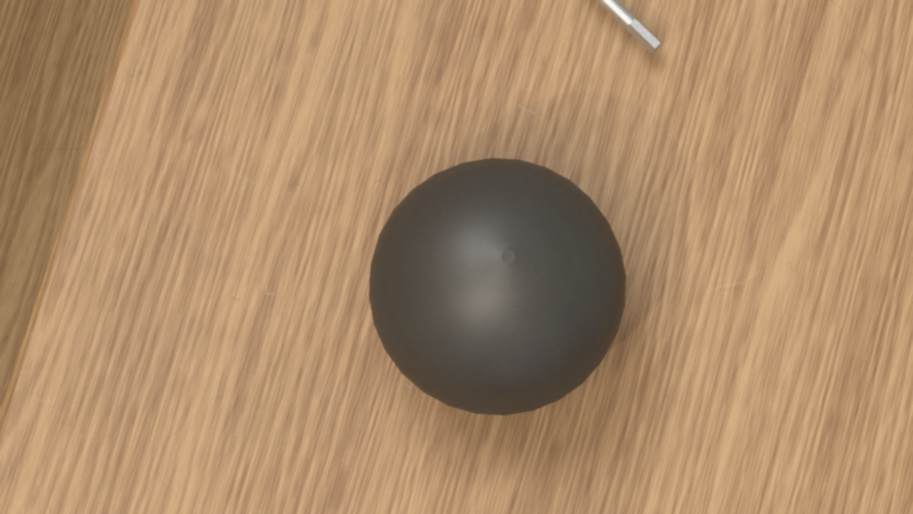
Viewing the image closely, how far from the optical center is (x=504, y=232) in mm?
750

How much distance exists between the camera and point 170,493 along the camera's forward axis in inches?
31.33

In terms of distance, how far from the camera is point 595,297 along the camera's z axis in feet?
2.49

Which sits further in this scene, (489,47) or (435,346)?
(489,47)

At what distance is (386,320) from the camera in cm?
76.5

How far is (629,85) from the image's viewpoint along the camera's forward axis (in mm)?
830

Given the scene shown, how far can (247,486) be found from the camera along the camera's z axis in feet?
2.62

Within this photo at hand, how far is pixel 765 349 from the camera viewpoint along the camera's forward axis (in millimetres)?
816

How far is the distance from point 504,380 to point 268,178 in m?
0.10

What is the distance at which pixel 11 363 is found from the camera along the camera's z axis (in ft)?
4.96

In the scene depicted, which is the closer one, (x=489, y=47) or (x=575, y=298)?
(x=575, y=298)

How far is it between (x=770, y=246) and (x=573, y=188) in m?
0.08

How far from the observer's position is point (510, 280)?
747mm

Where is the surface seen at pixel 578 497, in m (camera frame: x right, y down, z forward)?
(0.032, 0.064, 0.803)

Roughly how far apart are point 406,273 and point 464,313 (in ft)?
0.06

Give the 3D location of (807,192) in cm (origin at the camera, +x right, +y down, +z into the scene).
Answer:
(9.6, -1.8, 82.7)

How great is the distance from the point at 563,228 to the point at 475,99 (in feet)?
0.27

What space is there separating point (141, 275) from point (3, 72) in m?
0.76

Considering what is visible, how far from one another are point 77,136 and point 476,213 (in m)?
0.81

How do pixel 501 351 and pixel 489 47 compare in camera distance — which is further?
pixel 489 47

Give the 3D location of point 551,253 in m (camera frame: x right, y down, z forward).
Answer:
(0.024, -0.001, 0.751)
